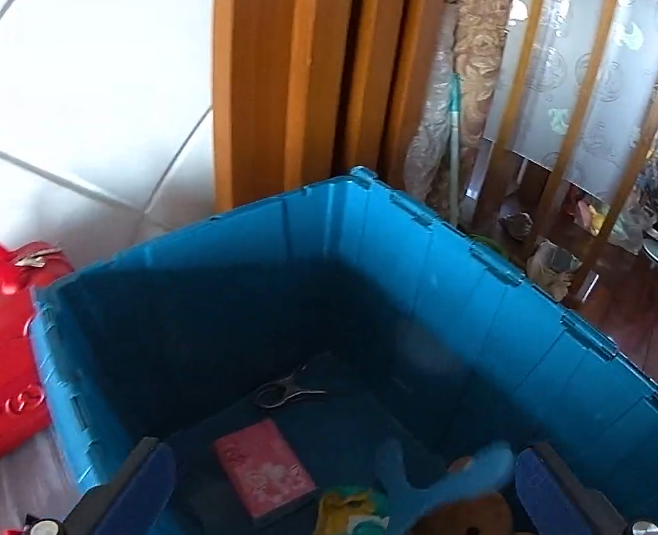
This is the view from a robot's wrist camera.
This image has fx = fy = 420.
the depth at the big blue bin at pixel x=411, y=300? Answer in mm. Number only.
501
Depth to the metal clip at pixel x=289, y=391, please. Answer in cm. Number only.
59.4
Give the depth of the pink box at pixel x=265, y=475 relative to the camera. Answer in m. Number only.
0.447
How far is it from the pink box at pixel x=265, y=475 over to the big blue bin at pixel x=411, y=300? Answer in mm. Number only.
277
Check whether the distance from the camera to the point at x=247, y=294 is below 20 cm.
No
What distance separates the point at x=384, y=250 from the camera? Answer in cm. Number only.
51.3
